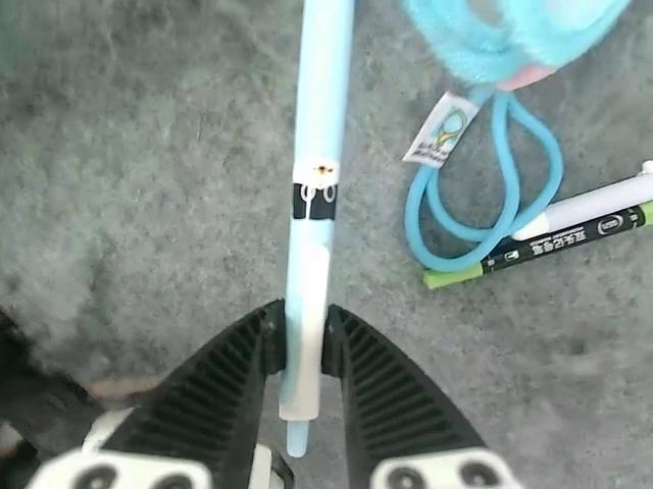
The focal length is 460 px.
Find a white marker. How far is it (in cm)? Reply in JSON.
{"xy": [601, 200], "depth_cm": 21.4}
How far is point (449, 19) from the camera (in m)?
0.126
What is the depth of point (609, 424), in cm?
25.2
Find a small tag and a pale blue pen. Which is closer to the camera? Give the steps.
Small tag: pixel (440, 130), depth: about 19.2 cm
Pale blue pen: pixel (318, 154), depth: about 11.4 cm
Comparison: 11.4 < 19.2
Closer to the camera: pale blue pen
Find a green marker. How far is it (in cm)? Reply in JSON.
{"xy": [468, 274], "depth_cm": 21.6}
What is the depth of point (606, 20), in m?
0.132
